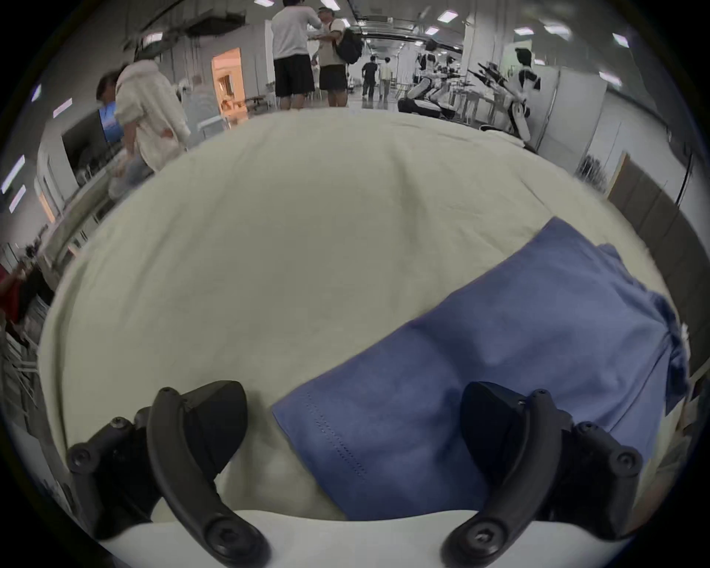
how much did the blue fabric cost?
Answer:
i can't tell its price from a photo.
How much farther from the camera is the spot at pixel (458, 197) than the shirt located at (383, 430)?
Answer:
around 4.6 inches
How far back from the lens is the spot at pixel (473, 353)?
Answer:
around 3.7 inches
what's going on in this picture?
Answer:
a fisheye view shows two black gripper jaws over a pale cloth-covered surface with a folded piece of blue fabric on it, and people and equipment in a big room behind.
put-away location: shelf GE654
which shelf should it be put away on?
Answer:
shelf GE654
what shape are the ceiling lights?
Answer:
mostly rectangular
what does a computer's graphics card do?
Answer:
it processes and renders the images shown on the screen.
